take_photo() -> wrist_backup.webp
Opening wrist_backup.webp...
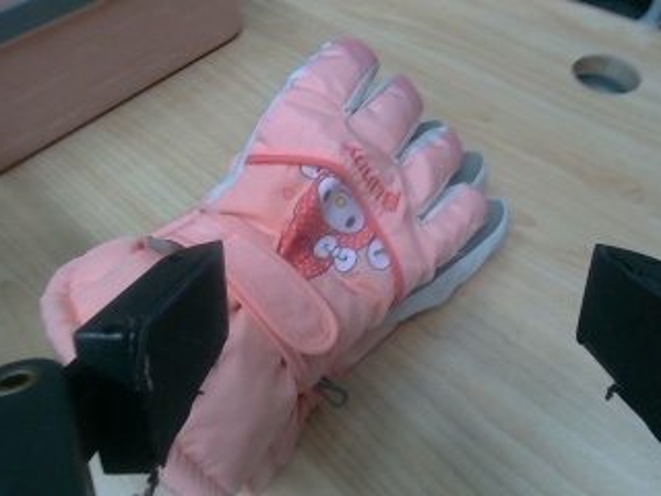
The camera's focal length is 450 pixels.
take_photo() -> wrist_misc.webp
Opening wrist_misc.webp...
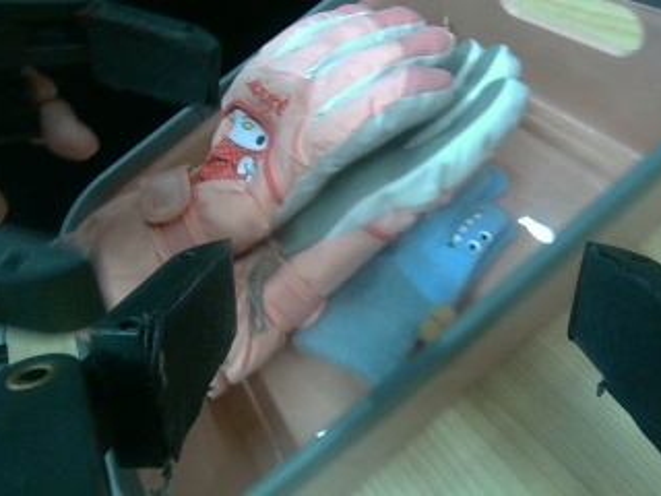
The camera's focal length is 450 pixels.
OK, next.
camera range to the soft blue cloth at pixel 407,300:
20 cm
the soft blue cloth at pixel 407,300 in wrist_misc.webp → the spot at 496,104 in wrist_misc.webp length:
9 cm
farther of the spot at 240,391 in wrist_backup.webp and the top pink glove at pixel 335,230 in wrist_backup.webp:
The top pink glove at pixel 335,230 in wrist_backup.webp
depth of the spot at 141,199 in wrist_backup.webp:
29 cm
